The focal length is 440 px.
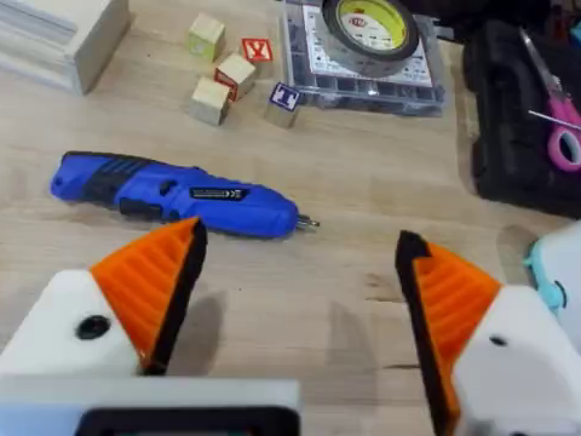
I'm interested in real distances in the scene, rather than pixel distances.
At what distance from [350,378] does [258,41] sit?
13.58 inches

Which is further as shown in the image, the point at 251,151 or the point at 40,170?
the point at 251,151

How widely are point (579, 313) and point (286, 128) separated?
0.331m

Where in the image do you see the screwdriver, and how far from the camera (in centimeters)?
(176, 195), 36.5 centimeters

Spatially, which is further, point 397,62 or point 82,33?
point 397,62

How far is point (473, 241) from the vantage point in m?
0.476

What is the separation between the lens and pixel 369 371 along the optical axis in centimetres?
39.3

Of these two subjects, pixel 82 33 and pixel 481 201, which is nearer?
pixel 82 33

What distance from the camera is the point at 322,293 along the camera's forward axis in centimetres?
40.8

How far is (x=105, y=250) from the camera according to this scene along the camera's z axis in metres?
0.372

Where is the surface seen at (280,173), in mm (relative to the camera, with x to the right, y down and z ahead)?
(-10, -45, 444)

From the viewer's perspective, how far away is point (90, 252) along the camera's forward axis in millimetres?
368

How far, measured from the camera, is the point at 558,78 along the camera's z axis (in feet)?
1.688

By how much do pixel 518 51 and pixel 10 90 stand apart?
54.6cm

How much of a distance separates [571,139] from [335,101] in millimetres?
254

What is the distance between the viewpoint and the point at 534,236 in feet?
1.641

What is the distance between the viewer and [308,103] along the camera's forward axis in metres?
0.480

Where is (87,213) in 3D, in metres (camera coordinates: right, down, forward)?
(-0.174, -0.004, 0.379)
